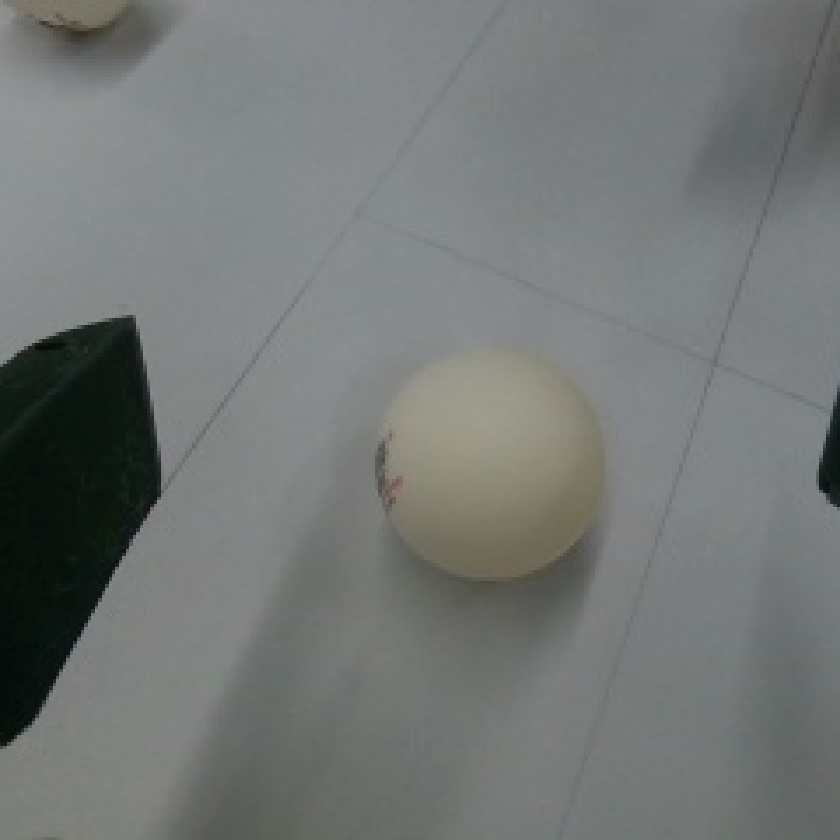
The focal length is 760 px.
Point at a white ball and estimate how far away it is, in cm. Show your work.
Pixel: (488, 460)
Edge pixels: (490, 351), (490, 579)
Apparent size = 579 − 351 = 228 px
Real size ≈ 3.8 cm
Distance = focal length × real size / apparent size = 760 × 3.8 / 228 = 12.7 cm
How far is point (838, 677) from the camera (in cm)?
14.2
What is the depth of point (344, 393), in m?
0.16
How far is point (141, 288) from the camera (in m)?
0.17
